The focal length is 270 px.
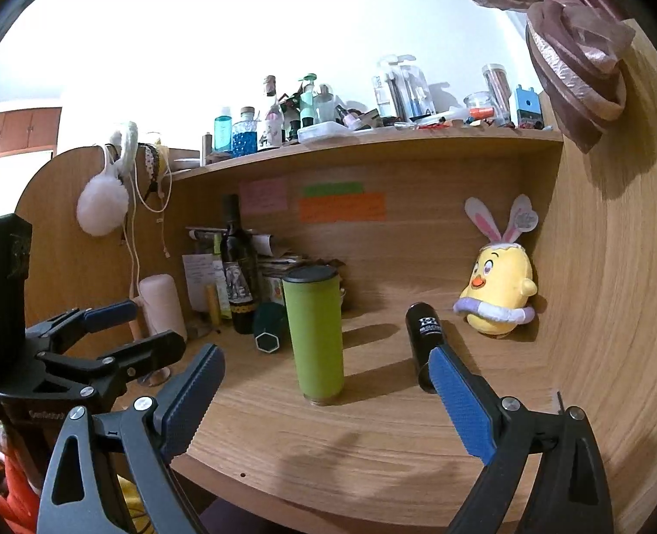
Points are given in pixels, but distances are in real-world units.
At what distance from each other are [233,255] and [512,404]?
0.517 meters

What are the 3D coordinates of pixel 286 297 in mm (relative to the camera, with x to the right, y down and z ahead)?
(-48, 35, 301)

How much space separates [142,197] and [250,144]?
26.0 centimetres

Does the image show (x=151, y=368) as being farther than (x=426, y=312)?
No

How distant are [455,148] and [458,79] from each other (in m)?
0.259

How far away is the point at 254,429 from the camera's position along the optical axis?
0.926 ft

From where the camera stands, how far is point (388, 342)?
0.482 m

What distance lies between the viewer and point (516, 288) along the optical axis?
0.377 meters

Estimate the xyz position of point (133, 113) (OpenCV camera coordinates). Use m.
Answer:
(-0.865, -0.696, 0.801)

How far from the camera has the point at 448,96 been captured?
0.476 metres

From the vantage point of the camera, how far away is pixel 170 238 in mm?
549

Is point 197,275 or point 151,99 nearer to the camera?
point 197,275

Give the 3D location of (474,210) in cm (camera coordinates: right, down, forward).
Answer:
(30.6, -12.0, 49.3)

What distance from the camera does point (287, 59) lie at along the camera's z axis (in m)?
0.566

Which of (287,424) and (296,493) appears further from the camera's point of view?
(287,424)

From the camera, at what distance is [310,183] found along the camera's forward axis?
62.2 centimetres

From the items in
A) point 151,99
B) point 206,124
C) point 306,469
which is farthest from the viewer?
point 151,99

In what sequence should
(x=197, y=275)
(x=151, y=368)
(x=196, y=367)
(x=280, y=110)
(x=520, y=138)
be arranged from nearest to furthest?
1. (x=196, y=367)
2. (x=151, y=368)
3. (x=520, y=138)
4. (x=280, y=110)
5. (x=197, y=275)

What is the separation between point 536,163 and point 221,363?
1.818 ft

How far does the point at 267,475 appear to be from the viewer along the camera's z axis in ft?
0.695

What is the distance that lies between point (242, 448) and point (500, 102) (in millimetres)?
700

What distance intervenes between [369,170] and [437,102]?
23.6cm

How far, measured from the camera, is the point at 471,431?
67 millimetres
